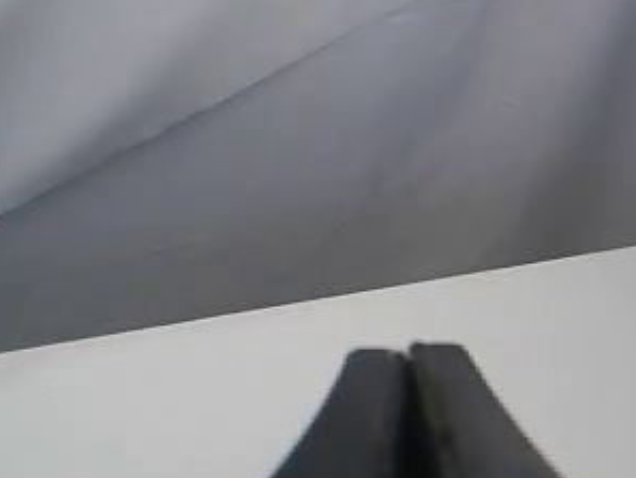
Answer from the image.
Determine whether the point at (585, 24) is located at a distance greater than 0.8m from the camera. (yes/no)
yes
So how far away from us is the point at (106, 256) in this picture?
The estimated depth of the point at (106, 256) from the camera is 1.31m.
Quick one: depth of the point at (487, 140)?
Seen from the camera, the point at (487, 140) lies at a depth of 1.42m.
